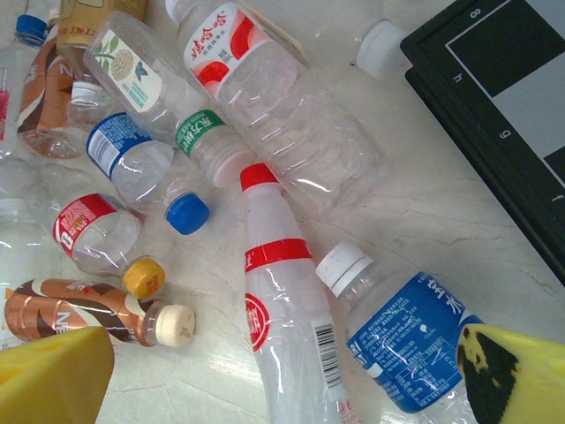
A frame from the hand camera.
**Question:** quick one: does the yellow cap near <144, 277> move right or left to get to the brown bottle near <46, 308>?
**Answer:** left

**Question:** Toward the brown bottle in the image: is the blue cap near <187, 214> moved up or down?
**Answer:** down

**Question:** How far should the yellow cap near <144, 277> move left/right, up/down and forward/back, in the camera's frame, to reach where the blue cap near <187, 214> is? A rough figure will do.
**Answer:** right: 3 centimeters, up: 5 centimeters, back: 0 centimeters

